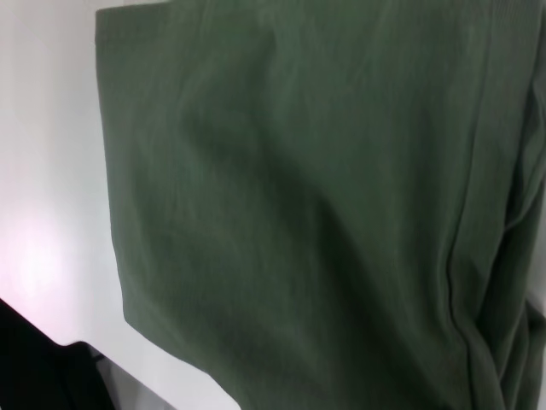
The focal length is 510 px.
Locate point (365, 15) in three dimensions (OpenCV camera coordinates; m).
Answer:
(0.038, -0.082, 0.223)

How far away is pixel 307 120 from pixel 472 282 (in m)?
0.102

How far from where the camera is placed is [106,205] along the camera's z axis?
417 mm

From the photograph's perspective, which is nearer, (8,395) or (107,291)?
(107,291)

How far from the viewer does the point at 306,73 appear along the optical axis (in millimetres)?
244

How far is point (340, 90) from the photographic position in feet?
0.760

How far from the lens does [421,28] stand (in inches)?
8.07

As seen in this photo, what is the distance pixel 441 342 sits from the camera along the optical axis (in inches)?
8.45

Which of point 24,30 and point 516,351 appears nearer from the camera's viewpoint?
point 516,351

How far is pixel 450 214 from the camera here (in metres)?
0.206

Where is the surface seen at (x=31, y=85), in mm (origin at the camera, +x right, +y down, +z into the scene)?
(-226, -112, 480)

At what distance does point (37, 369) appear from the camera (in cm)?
76.4

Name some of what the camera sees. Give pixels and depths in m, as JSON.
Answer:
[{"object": "shirt", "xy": [299, 213], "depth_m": 0.248}]

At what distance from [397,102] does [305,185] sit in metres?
0.059

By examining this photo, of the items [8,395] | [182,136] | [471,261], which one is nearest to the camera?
[471,261]

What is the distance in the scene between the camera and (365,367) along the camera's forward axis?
0.234 m

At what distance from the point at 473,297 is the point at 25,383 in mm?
717

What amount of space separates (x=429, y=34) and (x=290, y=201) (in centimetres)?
9.6
